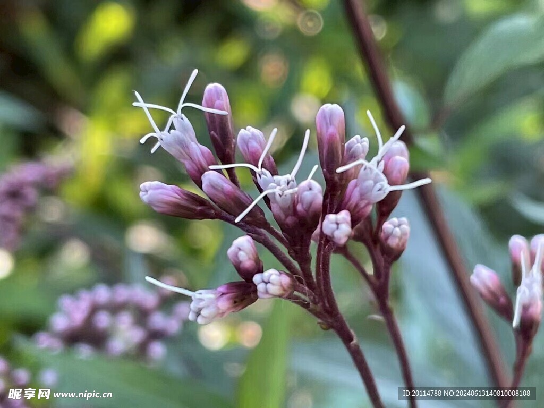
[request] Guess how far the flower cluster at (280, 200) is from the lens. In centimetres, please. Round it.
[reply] 6cm
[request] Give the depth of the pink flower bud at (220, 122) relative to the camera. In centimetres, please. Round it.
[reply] 6cm
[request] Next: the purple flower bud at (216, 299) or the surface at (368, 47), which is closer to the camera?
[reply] the purple flower bud at (216, 299)
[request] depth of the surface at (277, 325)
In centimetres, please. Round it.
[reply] 7cm
